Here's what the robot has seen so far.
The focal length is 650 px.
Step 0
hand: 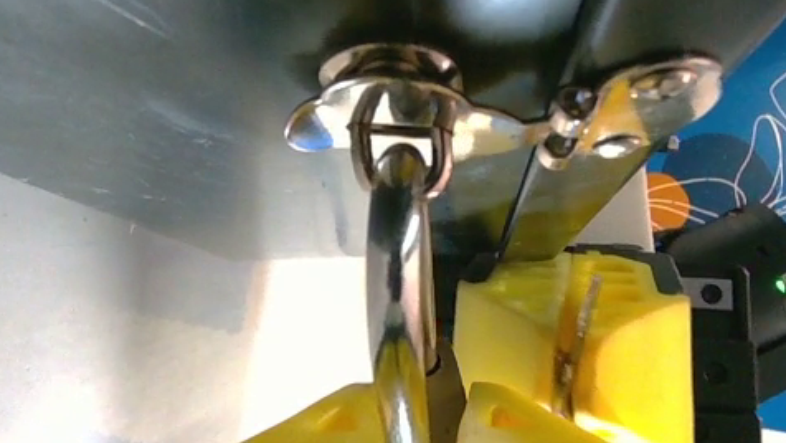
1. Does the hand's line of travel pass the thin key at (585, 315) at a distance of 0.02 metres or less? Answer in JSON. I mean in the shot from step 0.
{"estimate": false}
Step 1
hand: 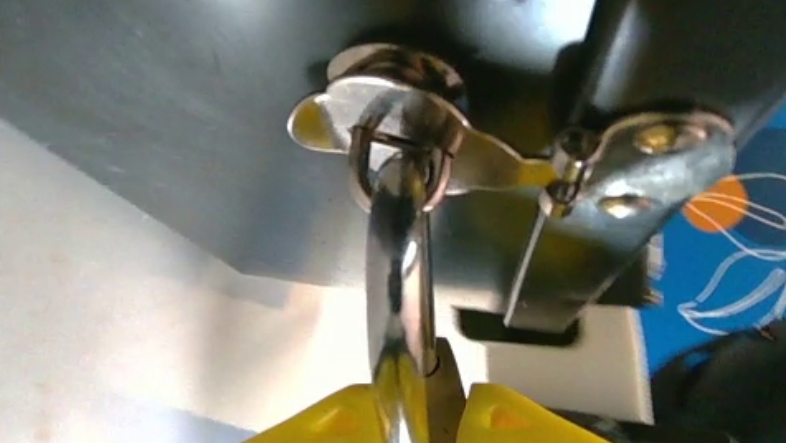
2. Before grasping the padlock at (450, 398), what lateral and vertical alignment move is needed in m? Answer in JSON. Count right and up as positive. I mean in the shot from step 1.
{"right_m": 0.003, "up_m": 0.012}
